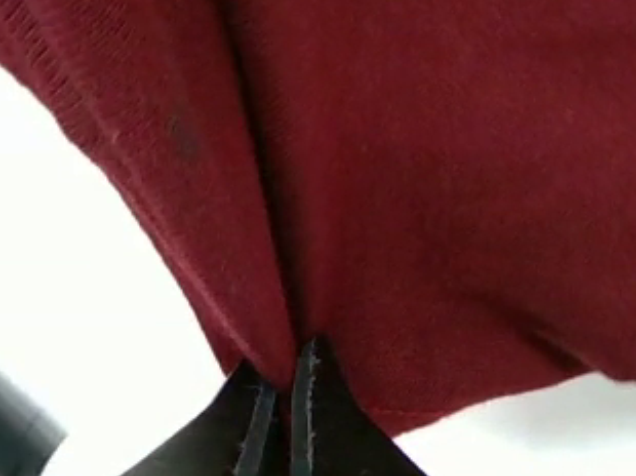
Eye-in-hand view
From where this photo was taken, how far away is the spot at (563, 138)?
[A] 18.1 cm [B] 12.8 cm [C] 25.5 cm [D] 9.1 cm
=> A
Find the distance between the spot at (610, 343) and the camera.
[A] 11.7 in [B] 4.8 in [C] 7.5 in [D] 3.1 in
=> C
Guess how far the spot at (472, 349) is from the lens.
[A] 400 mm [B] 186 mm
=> B
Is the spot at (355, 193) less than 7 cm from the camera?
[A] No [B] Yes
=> A
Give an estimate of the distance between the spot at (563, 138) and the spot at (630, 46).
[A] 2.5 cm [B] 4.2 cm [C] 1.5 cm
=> A
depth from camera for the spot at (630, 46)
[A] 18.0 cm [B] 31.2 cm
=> A
